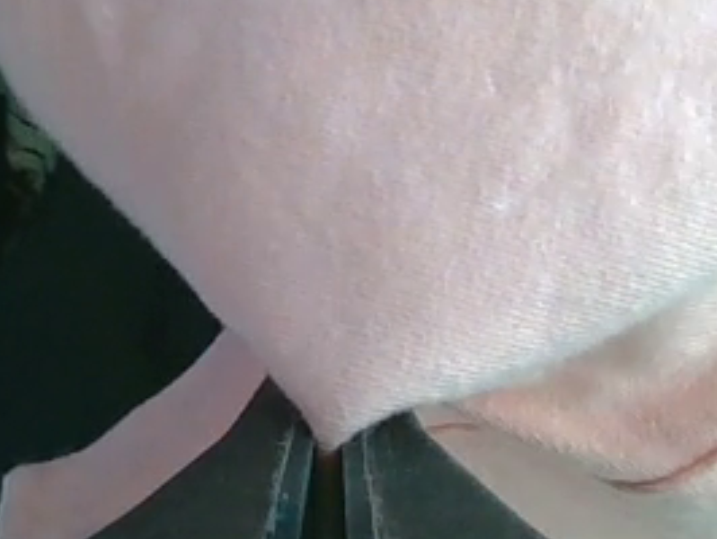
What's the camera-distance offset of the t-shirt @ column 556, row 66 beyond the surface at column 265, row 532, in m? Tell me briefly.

The t-shirt @ column 556, row 66 is farther by 0.032 m.

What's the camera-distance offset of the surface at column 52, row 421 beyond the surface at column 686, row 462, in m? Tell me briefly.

The surface at column 52, row 421 is farther by 0.288 m.

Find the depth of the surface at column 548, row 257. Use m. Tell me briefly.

Maybe 0.116 m.

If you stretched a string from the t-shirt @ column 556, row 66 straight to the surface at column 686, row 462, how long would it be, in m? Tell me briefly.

Estimated: 0.064 m.

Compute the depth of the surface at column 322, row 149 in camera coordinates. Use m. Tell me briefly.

It's roughly 0.117 m from the lens.

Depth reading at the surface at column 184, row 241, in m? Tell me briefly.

0.123 m from the camera.

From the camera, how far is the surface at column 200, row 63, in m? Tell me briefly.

Somewhere near 0.121 m.

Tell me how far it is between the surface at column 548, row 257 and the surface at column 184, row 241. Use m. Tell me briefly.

I get 0.042 m.

